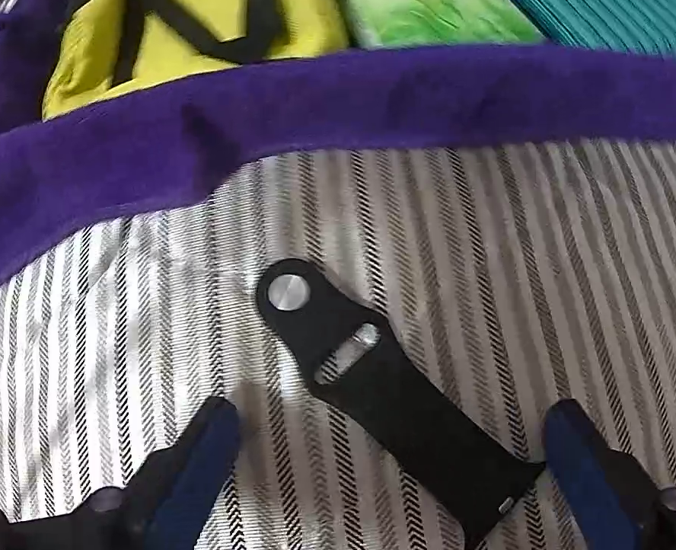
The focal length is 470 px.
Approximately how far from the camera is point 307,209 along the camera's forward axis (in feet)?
0.464

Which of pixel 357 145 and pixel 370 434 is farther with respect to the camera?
pixel 357 145

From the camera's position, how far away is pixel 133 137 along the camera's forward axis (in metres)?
0.121

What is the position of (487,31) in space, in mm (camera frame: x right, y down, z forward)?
(46, -78, 130)

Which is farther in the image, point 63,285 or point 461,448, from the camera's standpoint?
point 63,285

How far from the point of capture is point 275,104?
0.123 metres

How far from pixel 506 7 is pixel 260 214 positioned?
110 millimetres

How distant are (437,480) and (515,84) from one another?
11.3cm

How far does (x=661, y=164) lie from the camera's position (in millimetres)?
141

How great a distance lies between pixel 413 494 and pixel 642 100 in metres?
0.145

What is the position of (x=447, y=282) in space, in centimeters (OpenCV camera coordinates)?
(3.1, 0.2, 13.1)

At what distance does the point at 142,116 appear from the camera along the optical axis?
117 millimetres

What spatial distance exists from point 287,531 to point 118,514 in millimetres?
52

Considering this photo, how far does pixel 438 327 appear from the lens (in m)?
0.126

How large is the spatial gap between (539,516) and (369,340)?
2.67 inches

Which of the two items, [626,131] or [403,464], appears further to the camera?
[626,131]

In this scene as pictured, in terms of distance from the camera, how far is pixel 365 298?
13.0cm

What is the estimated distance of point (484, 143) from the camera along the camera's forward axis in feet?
0.472

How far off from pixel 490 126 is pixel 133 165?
11.1 centimetres

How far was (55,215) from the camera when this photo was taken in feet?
0.446

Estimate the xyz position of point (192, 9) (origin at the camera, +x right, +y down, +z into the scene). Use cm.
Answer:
(-5.4, -9.3, 14.1)
